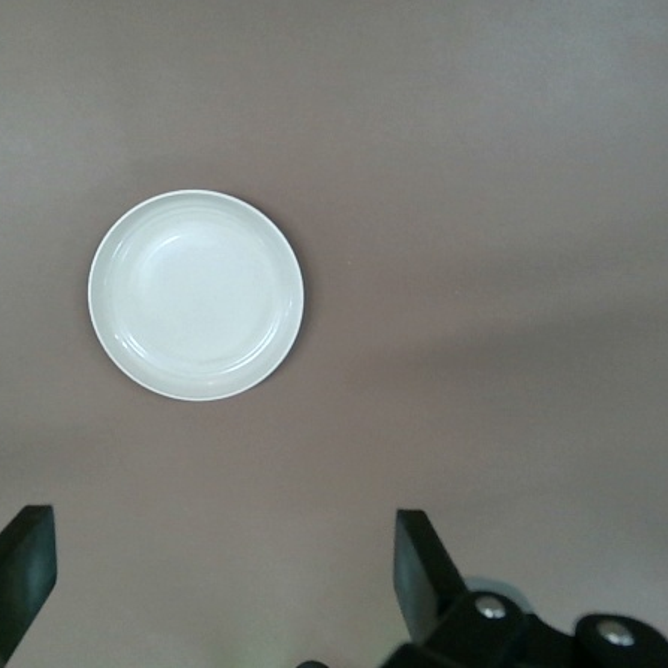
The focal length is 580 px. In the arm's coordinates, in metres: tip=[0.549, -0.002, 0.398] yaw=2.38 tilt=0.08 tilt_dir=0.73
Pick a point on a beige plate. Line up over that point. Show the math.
Beige plate: at (198, 295)
Where the gripper would land: (255, 294)
Offset right in the picture ~ -0.055 m
Offset up in the picture ~ 0.000 m
Picture right, in the arm's axes = (cos(yaw), sin(yaw)) = (cos(2.38), sin(2.38)) = (-0.724, 0.690)
Picture up, in the arm's axes = (-sin(yaw), cos(yaw)) = (-0.690, -0.724)
Move = offset right * picture right + offset up * picture up = -0.055 * (-0.724, 0.690) + 0.000 * (-0.690, -0.724) = (0.040, -0.038) m
Target = tip + move = (0.549, -0.002) + (0.040, -0.038) = (0.589, -0.040) m
Length of the move = sqrt(0.040**2 + (-0.038)**2) = 0.055 m
Lined up already (within 0.02 m)? 0.055 >= 0.02, so no
